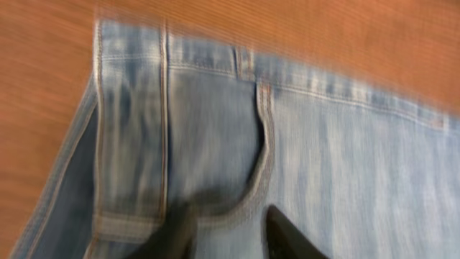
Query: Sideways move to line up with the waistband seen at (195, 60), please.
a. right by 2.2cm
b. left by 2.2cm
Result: b
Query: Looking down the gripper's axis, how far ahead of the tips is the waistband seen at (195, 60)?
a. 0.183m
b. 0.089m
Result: b
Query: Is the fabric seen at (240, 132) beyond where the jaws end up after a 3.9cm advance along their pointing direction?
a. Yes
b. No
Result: a
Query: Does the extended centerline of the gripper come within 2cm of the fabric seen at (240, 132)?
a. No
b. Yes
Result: b
